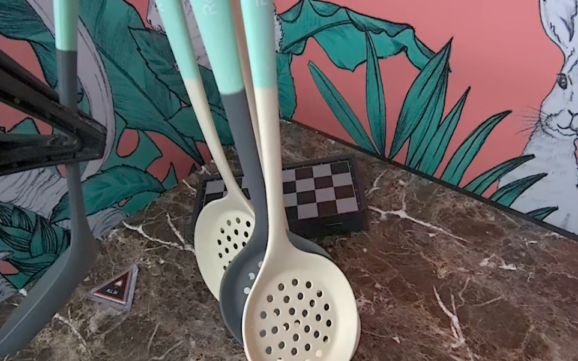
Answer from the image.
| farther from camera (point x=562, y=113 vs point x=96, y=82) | point x=96, y=82 |
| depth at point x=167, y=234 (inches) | 24.6 |
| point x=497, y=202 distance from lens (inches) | 23.4 |
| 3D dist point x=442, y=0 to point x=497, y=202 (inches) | 10.8 |
